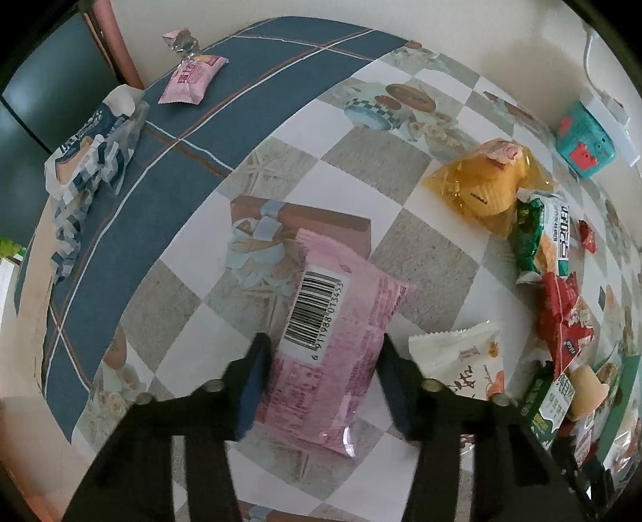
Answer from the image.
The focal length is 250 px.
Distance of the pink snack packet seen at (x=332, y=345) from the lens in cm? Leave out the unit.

9.7

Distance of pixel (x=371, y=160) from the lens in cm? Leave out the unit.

16.1

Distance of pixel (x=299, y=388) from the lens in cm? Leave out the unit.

9.5

